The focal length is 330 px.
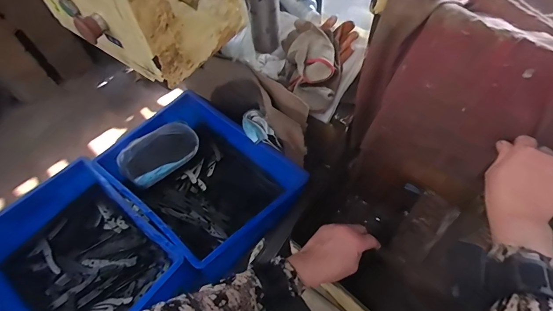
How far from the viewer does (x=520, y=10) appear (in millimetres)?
510

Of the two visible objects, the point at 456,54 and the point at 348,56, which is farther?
the point at 348,56

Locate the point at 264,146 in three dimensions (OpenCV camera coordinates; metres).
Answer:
(-0.029, -0.021, 0.822)

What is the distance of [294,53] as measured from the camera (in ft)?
2.155

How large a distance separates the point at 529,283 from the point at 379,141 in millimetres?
315

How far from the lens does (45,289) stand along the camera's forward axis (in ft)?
2.320

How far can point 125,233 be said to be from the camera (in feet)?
2.494

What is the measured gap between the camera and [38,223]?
2.522ft

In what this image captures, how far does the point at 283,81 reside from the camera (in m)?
0.624

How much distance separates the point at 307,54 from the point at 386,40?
0.503 ft

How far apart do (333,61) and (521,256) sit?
1.420 feet

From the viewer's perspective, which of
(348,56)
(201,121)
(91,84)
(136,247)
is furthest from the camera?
(91,84)

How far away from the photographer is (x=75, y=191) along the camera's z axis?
80.9 cm

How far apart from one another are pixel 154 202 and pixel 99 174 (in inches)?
5.47

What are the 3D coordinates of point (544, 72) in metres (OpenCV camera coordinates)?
(0.347, -0.107, 0.427)

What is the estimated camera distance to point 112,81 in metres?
2.002

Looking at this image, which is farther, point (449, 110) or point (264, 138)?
point (264, 138)

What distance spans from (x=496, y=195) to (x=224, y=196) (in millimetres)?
575

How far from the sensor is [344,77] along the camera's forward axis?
659 mm

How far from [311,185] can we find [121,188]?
0.428 metres

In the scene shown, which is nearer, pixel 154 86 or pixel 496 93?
pixel 496 93

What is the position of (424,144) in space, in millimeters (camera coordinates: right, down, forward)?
(237, -18, 528)

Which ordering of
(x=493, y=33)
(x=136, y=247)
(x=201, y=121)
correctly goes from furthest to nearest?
(x=201, y=121) → (x=136, y=247) → (x=493, y=33)
